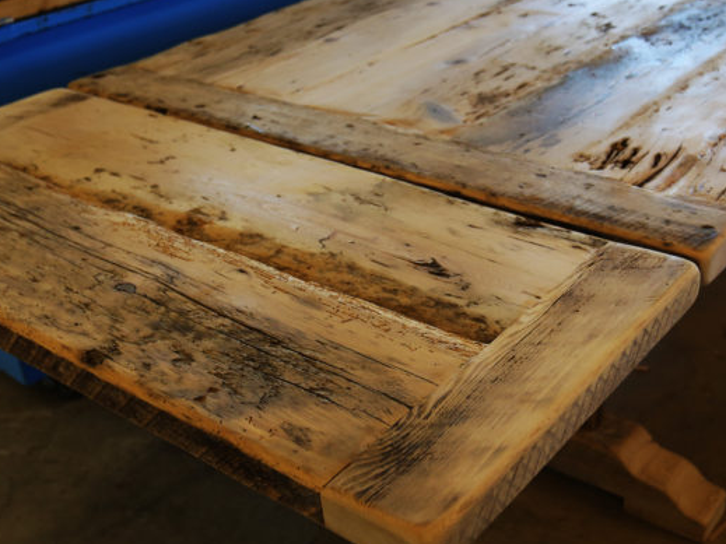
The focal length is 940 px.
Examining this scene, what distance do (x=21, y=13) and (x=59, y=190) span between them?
720 mm

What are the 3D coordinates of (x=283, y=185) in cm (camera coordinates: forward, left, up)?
(120, 10, 11)

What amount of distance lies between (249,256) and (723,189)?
558mm

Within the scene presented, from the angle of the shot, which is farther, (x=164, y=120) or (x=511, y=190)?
(x=164, y=120)

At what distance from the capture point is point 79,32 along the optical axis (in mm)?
1915

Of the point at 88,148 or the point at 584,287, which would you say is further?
the point at 88,148

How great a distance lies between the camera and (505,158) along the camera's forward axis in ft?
3.99

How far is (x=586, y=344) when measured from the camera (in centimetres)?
84

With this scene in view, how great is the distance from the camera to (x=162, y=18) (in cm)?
206

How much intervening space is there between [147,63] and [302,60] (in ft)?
0.91

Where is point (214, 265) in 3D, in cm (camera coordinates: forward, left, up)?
(102, 16, 1)

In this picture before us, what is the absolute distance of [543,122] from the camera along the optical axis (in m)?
1.31

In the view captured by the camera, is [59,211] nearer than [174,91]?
Yes

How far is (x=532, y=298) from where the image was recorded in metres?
0.93

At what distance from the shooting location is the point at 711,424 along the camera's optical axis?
2.01 m

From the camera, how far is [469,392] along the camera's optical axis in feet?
2.63

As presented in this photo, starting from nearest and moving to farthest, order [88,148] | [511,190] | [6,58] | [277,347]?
[277,347] → [511,190] → [88,148] → [6,58]

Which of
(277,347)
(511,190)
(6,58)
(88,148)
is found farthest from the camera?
(6,58)

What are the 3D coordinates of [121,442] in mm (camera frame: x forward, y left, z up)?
(2126, 533, -379)

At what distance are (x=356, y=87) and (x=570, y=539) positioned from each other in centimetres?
94

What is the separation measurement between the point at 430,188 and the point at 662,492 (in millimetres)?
867

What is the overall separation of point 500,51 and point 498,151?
1.32ft

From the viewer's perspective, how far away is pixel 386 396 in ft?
2.65
